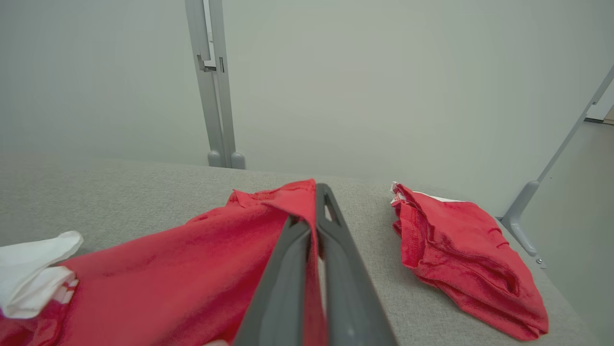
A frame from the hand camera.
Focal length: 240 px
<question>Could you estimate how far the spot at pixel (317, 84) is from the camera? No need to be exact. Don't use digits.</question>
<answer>Sixty centimetres.</answer>
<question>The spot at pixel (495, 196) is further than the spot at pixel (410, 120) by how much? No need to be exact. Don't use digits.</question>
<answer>Twelve centimetres.</answer>
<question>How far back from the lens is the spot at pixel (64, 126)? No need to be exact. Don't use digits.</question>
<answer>Sixty-nine centimetres.</answer>
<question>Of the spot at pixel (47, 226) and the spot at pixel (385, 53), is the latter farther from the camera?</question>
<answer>Yes.</answer>
